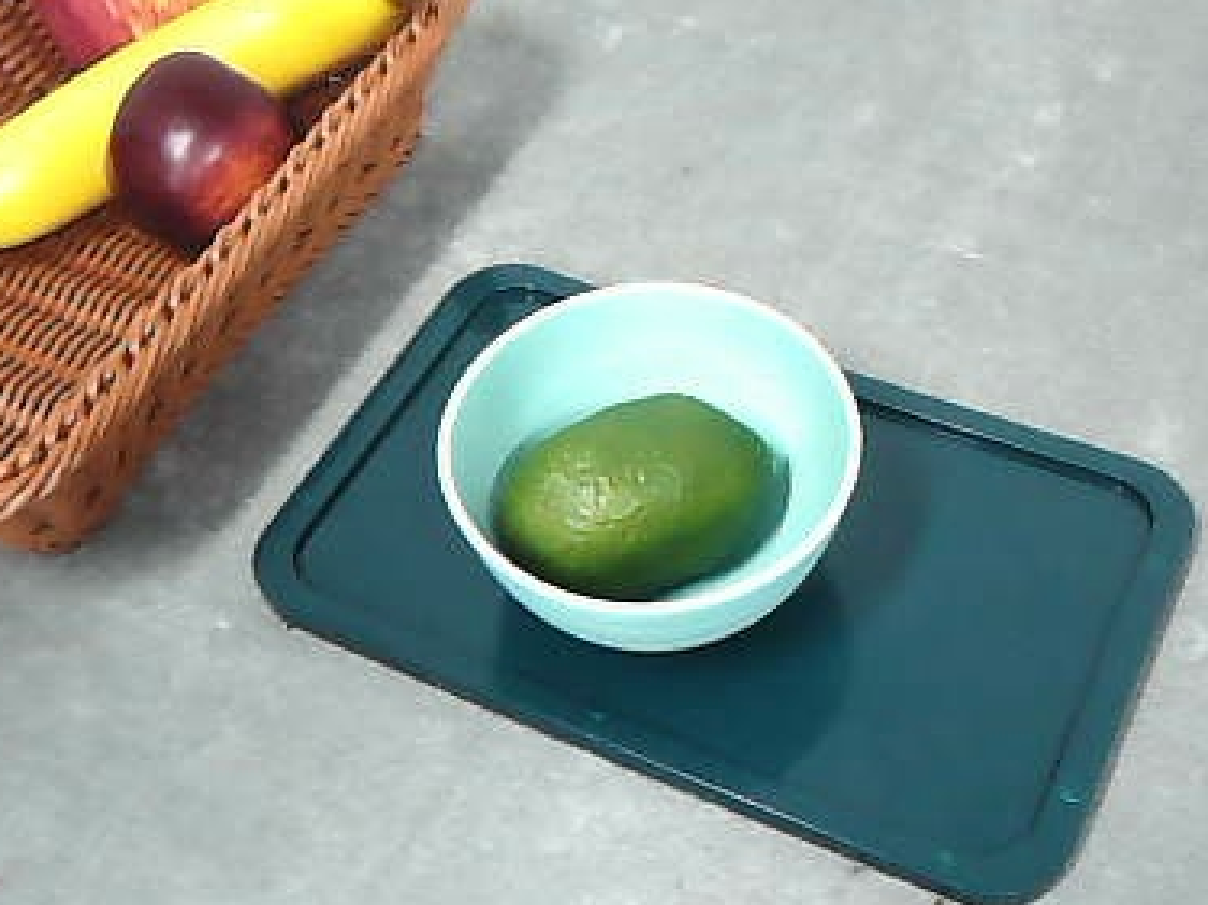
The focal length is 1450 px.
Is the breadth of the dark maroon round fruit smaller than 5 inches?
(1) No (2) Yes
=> 2
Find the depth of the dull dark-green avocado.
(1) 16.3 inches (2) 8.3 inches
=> 1
